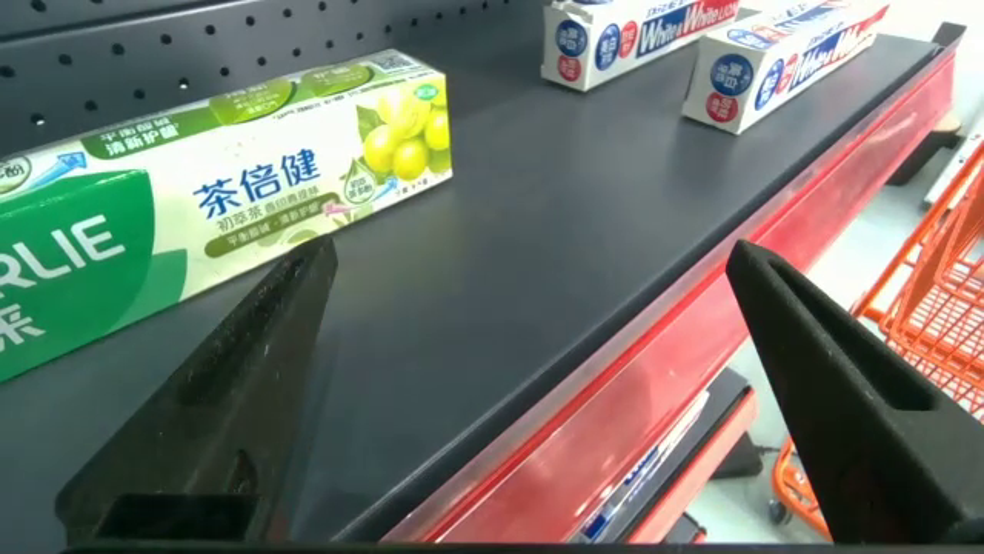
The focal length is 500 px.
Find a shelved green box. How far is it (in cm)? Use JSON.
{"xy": [216, 216], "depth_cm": 19.2}
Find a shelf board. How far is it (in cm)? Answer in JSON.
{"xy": [509, 277], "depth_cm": 19.7}
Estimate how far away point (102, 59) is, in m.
0.293
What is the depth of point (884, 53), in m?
0.350
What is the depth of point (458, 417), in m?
0.150
